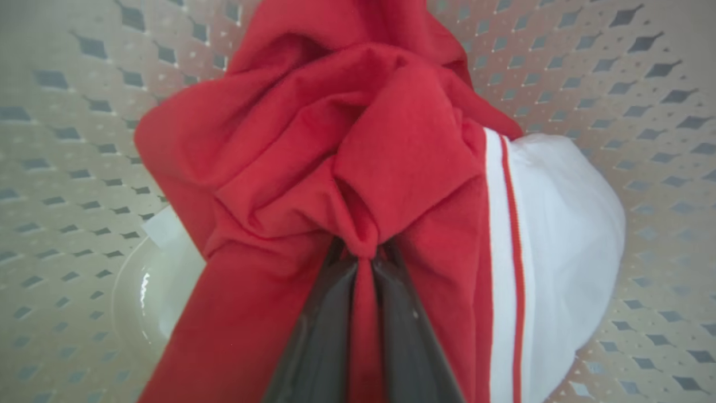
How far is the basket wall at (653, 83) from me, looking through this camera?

10.5 centimeters.

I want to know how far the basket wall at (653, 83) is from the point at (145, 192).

23.7 centimeters.

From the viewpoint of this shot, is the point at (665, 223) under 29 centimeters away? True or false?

True.

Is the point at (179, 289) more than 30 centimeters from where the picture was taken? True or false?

False.

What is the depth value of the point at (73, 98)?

8.7 centimeters.

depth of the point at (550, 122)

14.6 centimeters.

